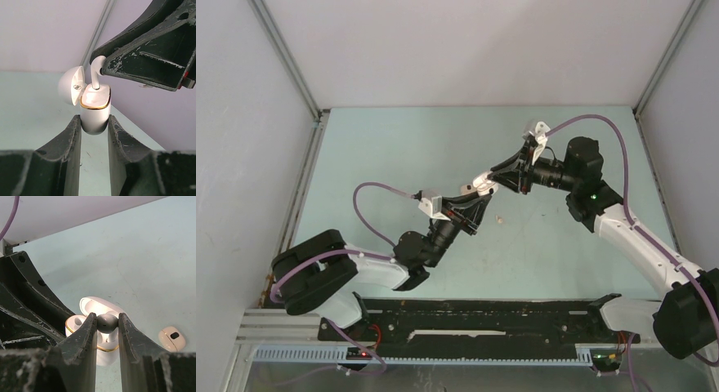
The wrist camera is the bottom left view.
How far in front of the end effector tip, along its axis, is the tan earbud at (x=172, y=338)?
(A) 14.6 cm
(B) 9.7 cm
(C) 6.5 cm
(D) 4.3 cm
(B)
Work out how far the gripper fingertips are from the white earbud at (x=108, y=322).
0.7 cm
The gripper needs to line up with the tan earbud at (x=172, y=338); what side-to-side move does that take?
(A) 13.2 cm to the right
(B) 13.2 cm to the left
(A)
